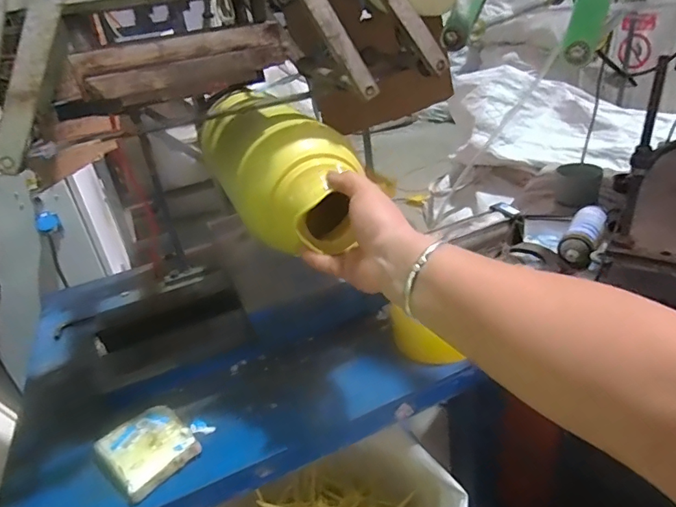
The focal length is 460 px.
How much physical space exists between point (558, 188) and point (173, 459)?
1017 millimetres

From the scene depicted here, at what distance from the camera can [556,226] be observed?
1020mm

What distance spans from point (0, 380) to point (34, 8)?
3.829ft

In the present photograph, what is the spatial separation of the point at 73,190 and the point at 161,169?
103.1cm

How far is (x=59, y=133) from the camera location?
0.80 m

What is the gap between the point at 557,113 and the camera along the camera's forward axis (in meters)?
1.46

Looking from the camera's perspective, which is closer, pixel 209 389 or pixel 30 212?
pixel 209 389

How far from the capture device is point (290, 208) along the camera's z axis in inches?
18.30

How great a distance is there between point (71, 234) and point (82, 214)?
0.189 ft

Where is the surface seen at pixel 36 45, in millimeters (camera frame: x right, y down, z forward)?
(-226, -157, 348)

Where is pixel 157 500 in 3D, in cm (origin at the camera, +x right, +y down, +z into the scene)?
(-19.5, 26.8, 50.3)

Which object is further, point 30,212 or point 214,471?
point 30,212

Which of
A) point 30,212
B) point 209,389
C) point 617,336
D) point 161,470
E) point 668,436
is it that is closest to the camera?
point 668,436

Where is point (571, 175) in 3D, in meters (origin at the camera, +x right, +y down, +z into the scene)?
(0.557, -0.187, 1.107)

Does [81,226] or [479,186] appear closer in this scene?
[81,226]

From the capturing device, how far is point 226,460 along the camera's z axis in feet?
1.79

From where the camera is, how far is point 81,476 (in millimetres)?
540

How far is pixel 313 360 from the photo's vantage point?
0.64 m

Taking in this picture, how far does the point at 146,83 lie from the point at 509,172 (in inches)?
52.76

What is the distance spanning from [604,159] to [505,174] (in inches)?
11.77

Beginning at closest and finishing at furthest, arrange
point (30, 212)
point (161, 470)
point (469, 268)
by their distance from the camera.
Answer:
point (469, 268) → point (161, 470) → point (30, 212)

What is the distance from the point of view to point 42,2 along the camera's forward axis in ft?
1.11

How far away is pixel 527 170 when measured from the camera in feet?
4.76
